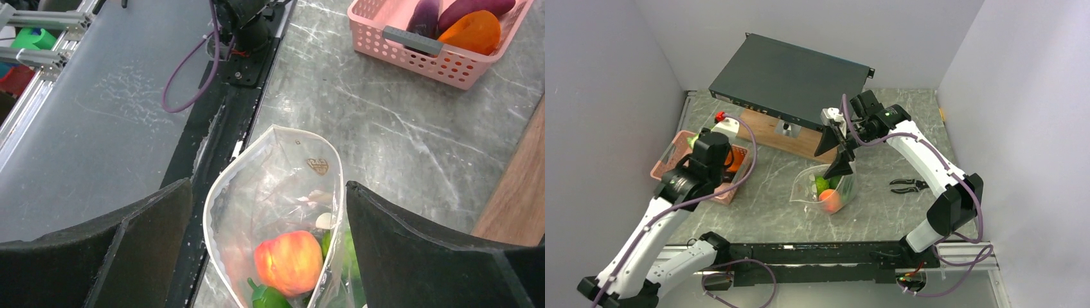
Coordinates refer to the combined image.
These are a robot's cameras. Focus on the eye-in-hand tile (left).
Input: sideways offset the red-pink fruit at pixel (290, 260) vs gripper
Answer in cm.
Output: Right: 1.9 cm
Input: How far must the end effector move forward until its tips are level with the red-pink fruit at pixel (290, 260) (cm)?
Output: Roughly 2.3 cm
